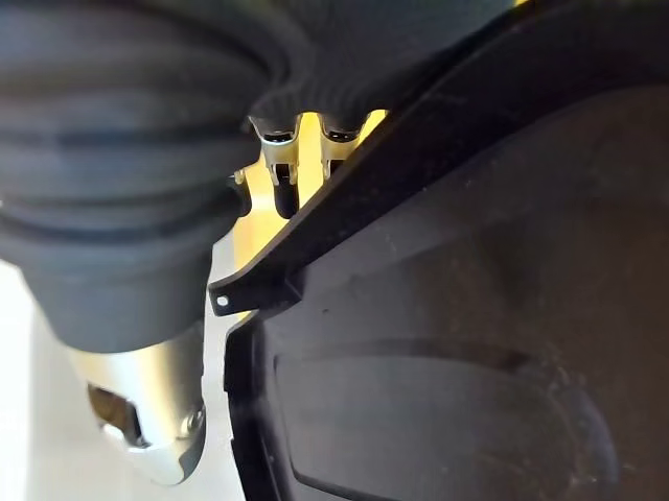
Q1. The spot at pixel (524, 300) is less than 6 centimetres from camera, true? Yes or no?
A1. no

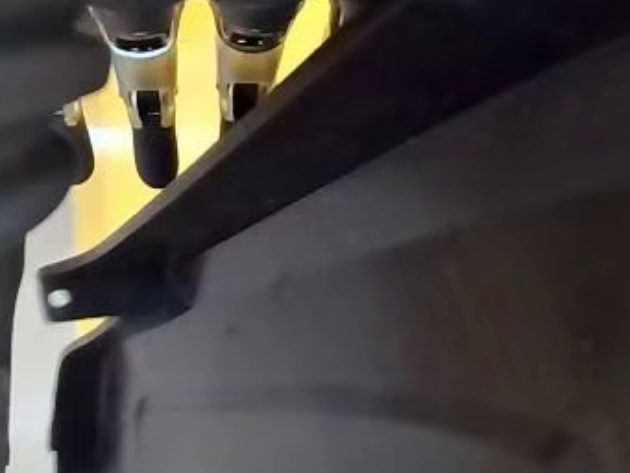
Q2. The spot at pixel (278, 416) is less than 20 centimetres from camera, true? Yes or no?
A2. yes

